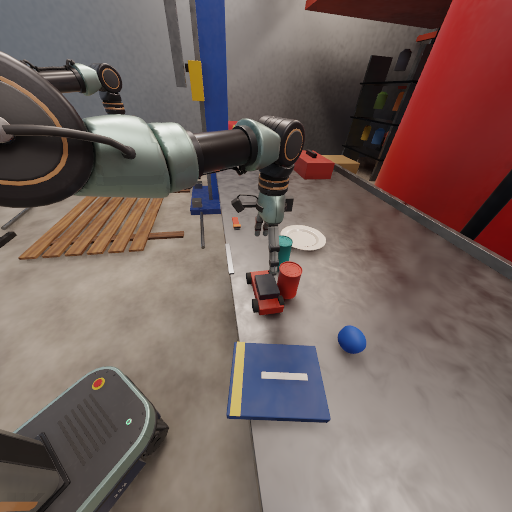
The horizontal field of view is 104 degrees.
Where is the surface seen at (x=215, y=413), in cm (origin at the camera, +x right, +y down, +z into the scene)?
(-21.0, 81.5, 103.1)

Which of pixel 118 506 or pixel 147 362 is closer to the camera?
pixel 118 506

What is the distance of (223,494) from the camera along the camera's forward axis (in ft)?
2.71

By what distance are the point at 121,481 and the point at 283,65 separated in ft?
19.99

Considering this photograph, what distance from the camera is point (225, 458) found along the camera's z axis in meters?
0.91

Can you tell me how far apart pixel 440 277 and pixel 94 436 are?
54.45 inches

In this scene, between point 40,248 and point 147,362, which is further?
point 40,248

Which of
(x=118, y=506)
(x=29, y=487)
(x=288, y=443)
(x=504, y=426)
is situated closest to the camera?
(x=288, y=443)

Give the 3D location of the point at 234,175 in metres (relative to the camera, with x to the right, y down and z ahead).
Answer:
(-0.149, -0.557, 1.377)

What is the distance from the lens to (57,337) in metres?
1.29

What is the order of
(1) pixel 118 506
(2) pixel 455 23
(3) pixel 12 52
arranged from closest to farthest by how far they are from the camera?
(1) pixel 118 506 → (2) pixel 455 23 → (3) pixel 12 52

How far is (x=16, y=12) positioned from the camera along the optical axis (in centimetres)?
319.9

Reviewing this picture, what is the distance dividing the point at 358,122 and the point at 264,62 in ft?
7.71

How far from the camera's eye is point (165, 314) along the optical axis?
4.805 feet

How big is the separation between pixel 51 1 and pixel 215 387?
607.8 cm

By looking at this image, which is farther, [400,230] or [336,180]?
[336,180]

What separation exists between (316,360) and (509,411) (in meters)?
0.37

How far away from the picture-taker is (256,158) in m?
0.30

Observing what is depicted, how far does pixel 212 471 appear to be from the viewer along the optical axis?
873mm

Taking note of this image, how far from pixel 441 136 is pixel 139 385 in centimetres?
203.4

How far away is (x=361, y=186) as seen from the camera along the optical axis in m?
1.31

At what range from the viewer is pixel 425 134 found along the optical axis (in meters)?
1.04

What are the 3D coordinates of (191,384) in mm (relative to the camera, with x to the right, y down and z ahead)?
(-365, 727, 1126)
